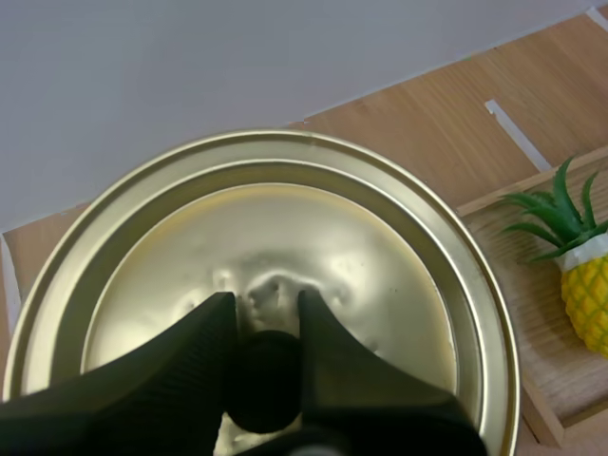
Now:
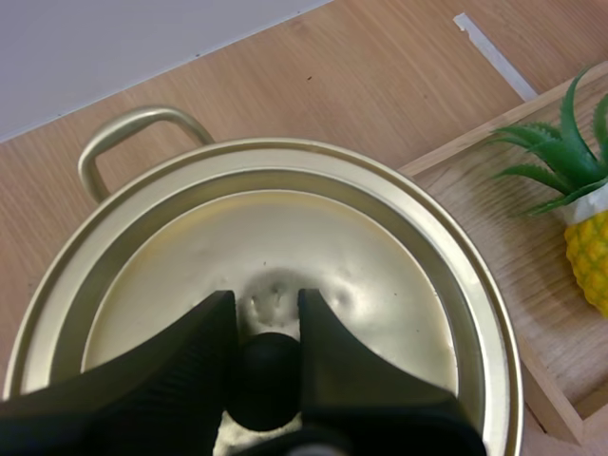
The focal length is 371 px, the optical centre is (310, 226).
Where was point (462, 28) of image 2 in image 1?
[491, 112]
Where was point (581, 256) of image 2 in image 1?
[569, 297]
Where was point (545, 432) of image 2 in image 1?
[538, 442]
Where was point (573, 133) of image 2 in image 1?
[563, 201]
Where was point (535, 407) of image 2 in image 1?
[528, 417]
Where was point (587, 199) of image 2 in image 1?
[573, 252]
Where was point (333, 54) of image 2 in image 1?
[385, 128]
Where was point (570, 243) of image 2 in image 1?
[562, 286]
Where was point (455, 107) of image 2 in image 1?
[480, 174]
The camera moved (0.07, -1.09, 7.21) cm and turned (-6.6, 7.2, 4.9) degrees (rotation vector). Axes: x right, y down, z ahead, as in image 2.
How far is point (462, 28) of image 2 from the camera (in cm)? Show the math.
In image 1: (491, 112)
Lens distortion: small
Corrected for the turn = (491, 112) rotated by (6.6, -7.2, -4.9) degrees = (431, 57)
Parallax in x = 431 - 462 = -31 px
Pixels from centre = 431 - 310 = 121 px
Depth = (focal length × move right - pixels from centre × move ahead) / parallax = (371 × 0.07 - 121 × 7.21) / (-31) = (25.97 - 872.41) / (-31) = -846.44 / (-31) = 27.3 cm
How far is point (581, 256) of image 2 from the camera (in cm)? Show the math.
In image 1: (569, 297)
Lens distortion: small
Corrected for the turn = (569, 297) rotated by (6.6, -7.2, -4.9) degrees = (505, 231)
Parallax in x = 505 - 581 = -76 px
Pixels from centre = 505 - 310 = 195 px
Depth = (focal length × move right - pixels from centre × move ahead) / parallax = (371 × 0.07 - 195 × 7.21) / (-76) = (25.97 - 1405.95) / (-76) = -1379.98 / (-76) = 18.2 cm
